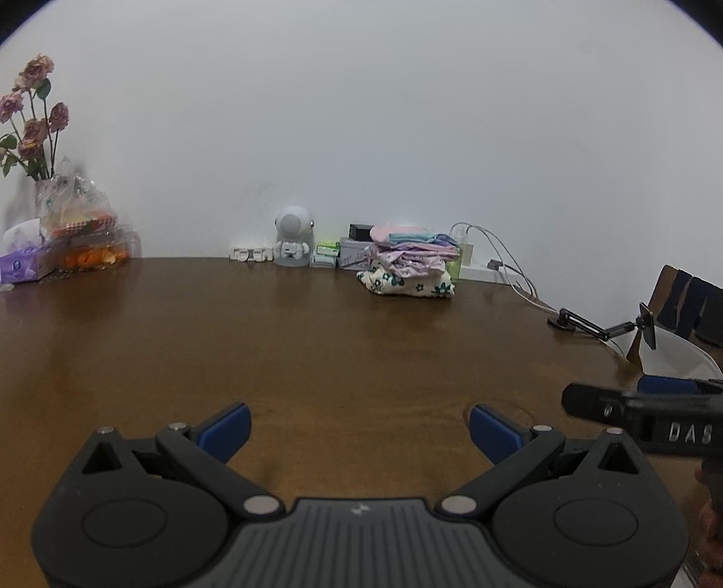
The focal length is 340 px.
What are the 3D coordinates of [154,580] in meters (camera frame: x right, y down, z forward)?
(-0.033, 0.040, 0.034)

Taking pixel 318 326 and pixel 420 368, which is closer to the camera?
pixel 420 368

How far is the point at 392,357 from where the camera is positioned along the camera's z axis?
375 millimetres

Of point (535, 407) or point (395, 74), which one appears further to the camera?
point (395, 74)

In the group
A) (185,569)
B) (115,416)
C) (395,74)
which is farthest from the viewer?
(395,74)

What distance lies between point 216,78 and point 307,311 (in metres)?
0.620

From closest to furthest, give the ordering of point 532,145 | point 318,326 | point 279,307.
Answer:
point 318,326, point 279,307, point 532,145

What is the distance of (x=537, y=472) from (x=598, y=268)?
1.071 m

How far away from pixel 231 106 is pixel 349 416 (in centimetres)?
72.6

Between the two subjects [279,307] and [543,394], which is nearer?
[543,394]

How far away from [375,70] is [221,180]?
439 mm

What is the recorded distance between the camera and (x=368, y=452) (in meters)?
0.234

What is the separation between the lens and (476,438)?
13.3cm

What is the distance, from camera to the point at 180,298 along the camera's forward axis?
0.472 m

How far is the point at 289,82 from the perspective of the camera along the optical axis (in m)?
0.598

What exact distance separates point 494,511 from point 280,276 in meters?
0.609

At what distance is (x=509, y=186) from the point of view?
743mm

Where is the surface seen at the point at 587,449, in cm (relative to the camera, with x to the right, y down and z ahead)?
(6.8, 3.7, 8.0)

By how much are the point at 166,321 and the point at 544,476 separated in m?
0.447

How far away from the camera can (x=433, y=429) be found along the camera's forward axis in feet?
0.864

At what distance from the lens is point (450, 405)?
0.297 metres

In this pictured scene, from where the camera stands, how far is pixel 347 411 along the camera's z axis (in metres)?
0.276

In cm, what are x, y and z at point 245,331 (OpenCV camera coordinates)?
(-14.1, 0.5, 39.5)
